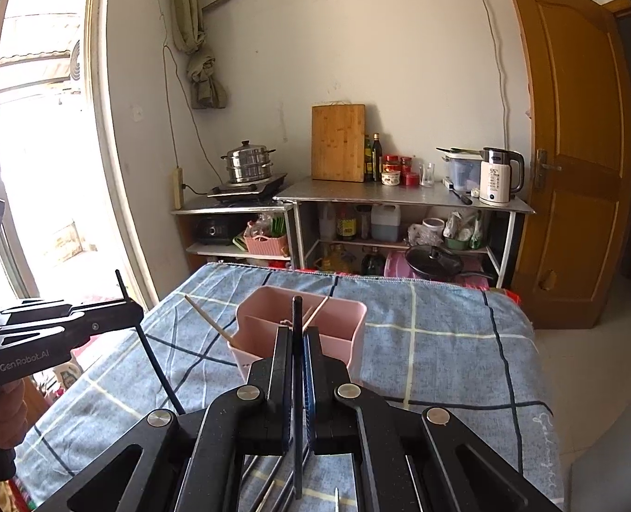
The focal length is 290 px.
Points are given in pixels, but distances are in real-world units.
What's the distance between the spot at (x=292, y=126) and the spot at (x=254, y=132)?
0.25 meters

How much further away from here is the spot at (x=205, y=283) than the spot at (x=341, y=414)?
0.58 meters

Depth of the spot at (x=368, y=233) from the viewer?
1.59 meters

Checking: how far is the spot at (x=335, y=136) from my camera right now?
1.48 meters

